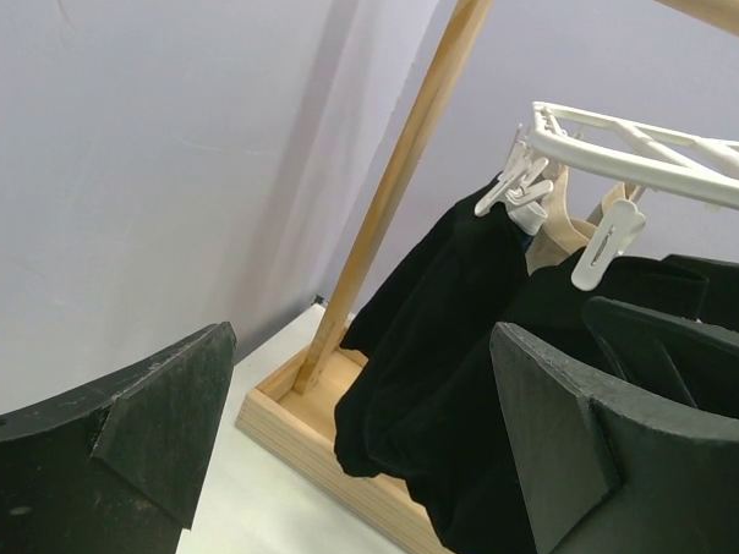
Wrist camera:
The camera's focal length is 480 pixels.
For this photo, is the spot at pixel column 611, row 310 or the spot at pixel column 384, row 295 closer to the camera? The spot at pixel column 611, row 310.
Camera-to-spot at pixel column 82, row 234 range? In centimeters, please. 30.4 cm.
What's the 3D distance the spot at pixel column 611, row 310 to the spot at pixel column 242, row 547? In centimeters, please. 39.0 cm.
depth of the spot at pixel column 71, row 544
In centimeters, please. 7.5 cm.
So is the spot at pixel column 196, row 390 further from the camera than 8 cm, would you say? Write 1 for yes and 0 for no. 1
Please report the distance between the lens and the spot at pixel column 338, row 16. In centimeters, please. 44.6 cm.
